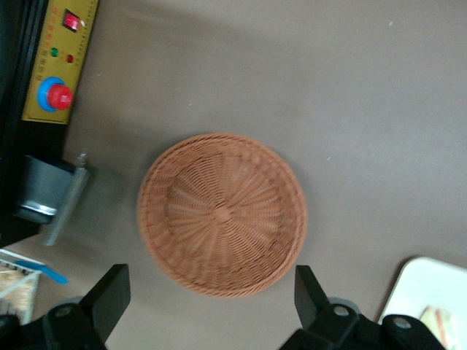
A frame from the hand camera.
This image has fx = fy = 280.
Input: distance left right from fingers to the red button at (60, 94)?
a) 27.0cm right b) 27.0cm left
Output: b)
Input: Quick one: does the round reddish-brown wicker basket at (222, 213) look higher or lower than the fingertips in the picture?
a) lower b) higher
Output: b)
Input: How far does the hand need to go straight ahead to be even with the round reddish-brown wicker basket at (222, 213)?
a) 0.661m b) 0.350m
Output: b)
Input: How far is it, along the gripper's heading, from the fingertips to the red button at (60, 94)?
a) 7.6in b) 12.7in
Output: b)
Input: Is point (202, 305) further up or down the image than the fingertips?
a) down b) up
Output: a)
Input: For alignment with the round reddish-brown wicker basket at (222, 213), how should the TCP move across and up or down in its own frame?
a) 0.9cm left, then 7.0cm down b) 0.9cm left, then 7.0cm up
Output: a)
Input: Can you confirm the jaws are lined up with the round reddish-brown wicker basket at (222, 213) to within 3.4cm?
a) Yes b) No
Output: b)
